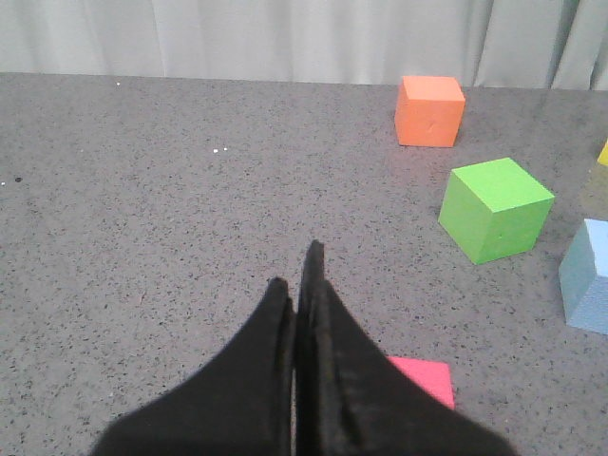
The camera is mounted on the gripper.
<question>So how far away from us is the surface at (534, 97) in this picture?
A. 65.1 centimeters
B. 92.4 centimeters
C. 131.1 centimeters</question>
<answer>A</answer>
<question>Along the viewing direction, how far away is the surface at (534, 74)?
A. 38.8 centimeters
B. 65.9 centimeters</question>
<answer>B</answer>
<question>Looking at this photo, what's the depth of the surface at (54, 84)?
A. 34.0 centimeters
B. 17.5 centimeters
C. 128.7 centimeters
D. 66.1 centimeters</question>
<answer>D</answer>
